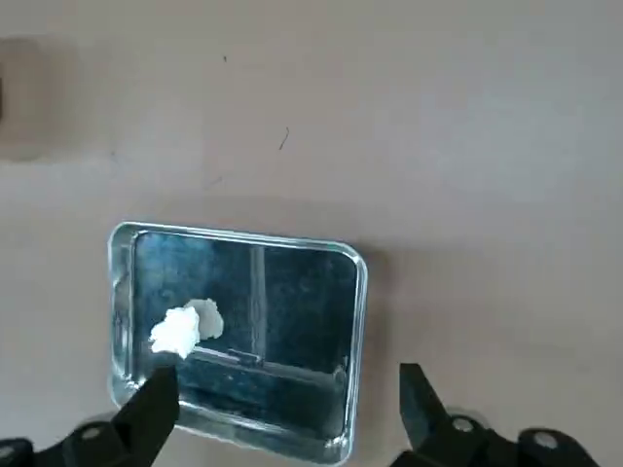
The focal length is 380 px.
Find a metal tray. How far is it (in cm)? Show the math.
Pixel: (274, 384)
Edges: (221, 437), (242, 232)
Apparent size = sqrt((242 - 221)**2 + (437 - 232)**2) = 206 px
Physical size ~ 19.5 cm
Depth = focal length * physical size / apparent size = 380 * 19.5 / 206 = 36.0 cm
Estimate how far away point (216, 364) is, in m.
0.365
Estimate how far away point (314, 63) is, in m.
0.324
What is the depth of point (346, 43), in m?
0.314
